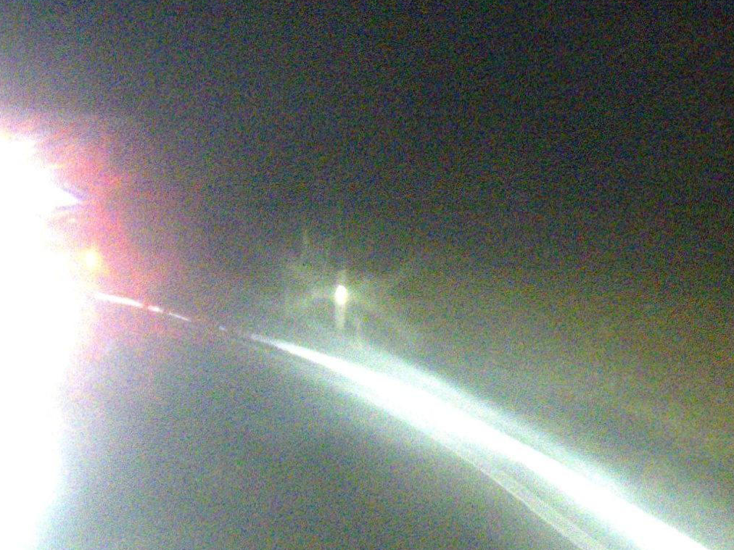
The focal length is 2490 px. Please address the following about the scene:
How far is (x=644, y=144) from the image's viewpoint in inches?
1253

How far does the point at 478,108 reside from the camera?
4483cm

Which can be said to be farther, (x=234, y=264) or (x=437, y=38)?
(x=234, y=264)

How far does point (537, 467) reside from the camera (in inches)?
682

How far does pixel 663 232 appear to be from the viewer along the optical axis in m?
31.5

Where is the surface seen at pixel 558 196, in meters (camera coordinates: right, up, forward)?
(2.85, 1.16, 37.12)

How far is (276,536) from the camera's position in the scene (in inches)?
519

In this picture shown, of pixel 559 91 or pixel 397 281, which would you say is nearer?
pixel 397 281

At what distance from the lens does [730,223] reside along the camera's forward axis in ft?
92.9

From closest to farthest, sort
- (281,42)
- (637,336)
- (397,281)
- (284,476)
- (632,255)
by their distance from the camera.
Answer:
1. (284,476)
2. (637,336)
3. (632,255)
4. (397,281)
5. (281,42)

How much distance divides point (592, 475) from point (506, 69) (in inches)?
1085

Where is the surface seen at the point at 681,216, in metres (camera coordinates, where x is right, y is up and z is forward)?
(3.95, 0.73, 31.24)

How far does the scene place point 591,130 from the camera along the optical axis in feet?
114

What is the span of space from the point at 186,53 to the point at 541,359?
149ft

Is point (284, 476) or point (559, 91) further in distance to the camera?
point (559, 91)

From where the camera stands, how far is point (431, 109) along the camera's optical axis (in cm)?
4675

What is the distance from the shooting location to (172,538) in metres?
13.4

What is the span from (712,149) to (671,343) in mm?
6157

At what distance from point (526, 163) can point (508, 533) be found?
924 inches

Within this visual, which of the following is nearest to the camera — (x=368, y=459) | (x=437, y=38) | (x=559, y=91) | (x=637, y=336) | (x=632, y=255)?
(x=368, y=459)

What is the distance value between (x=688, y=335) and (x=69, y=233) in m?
27.5

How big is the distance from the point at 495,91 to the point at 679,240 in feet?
36.5

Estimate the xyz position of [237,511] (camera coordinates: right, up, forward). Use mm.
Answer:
(-760, -1379, 14601)
